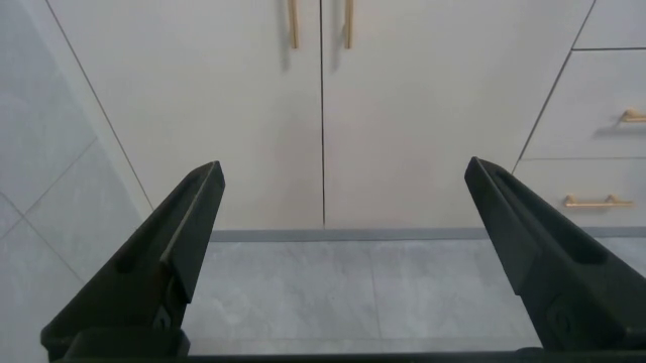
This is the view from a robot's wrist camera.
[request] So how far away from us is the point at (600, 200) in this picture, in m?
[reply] ~0.791 m.
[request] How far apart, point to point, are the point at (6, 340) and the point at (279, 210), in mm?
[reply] ~503 mm.
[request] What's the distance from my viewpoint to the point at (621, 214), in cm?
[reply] ~83.4 cm.
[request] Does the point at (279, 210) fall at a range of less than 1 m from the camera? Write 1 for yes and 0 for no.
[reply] 1
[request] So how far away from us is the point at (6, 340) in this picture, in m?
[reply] ~0.445 m.
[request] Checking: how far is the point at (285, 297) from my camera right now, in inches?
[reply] ~32.4 in.
